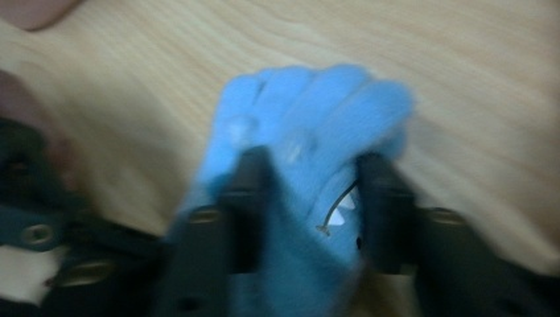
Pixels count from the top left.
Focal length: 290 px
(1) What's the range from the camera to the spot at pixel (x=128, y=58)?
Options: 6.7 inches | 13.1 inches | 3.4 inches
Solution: 6.7 inches
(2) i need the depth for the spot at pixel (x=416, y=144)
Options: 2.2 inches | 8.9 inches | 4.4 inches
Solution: 4.4 inches
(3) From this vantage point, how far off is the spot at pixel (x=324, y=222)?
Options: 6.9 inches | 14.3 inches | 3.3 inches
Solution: 3.3 inches
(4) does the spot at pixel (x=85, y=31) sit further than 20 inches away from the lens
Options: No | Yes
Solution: No
